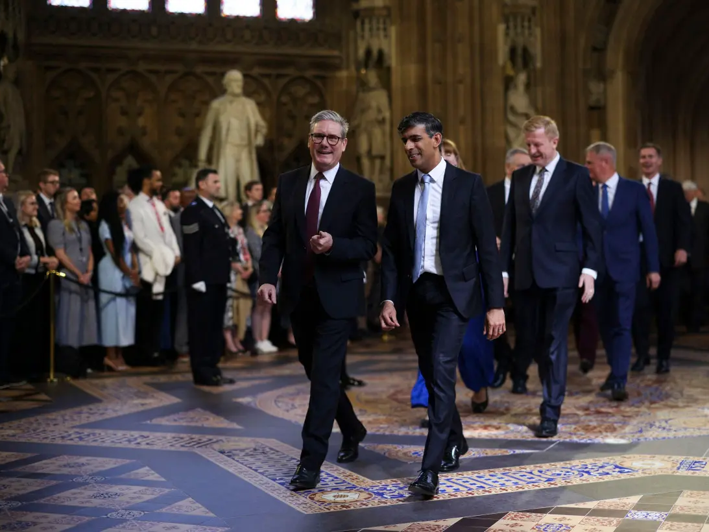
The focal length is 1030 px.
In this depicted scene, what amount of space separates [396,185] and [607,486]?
71.7 inches

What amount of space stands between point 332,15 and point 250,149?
5046mm

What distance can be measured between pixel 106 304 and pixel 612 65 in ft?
34.0

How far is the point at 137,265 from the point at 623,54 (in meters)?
10.1

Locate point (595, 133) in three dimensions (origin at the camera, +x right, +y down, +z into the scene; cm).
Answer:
(399, -218, 1700)

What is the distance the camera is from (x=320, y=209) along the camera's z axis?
17.0 ft

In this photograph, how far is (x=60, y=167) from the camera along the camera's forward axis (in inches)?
692

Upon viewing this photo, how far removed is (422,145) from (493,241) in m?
0.61

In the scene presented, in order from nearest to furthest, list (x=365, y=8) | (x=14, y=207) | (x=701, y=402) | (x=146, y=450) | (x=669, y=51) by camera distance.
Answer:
(x=146, y=450)
(x=701, y=402)
(x=14, y=207)
(x=365, y=8)
(x=669, y=51)

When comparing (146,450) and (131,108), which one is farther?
(131,108)

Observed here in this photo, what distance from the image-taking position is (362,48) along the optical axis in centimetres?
1608

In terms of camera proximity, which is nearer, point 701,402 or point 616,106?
point 701,402

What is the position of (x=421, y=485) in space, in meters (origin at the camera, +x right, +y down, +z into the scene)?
(0.31, 1.01, 4.72)

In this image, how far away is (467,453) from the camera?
5.79 m

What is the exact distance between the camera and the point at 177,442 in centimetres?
629

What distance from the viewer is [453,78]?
1596 centimetres

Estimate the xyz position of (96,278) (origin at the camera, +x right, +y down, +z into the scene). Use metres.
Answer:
(-2.52, 0.12, 10.08)

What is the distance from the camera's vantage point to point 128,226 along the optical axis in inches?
400

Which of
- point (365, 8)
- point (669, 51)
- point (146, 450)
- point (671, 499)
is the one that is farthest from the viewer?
point (669, 51)

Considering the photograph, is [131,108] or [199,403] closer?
[199,403]

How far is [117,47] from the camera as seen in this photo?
17.6 meters

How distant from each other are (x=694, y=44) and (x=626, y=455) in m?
20.5

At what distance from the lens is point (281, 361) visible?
10.7m
